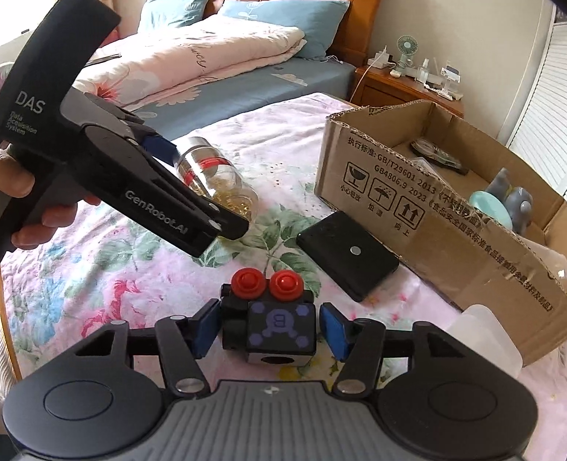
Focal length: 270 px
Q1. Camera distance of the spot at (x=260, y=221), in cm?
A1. 21.7

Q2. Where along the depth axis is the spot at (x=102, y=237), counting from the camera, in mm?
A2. 188

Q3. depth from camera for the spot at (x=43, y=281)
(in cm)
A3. 15.0

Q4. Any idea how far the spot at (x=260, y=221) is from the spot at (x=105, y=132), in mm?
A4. 136

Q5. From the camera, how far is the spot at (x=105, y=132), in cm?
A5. 10.8

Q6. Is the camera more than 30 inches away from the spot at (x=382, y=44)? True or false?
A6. true

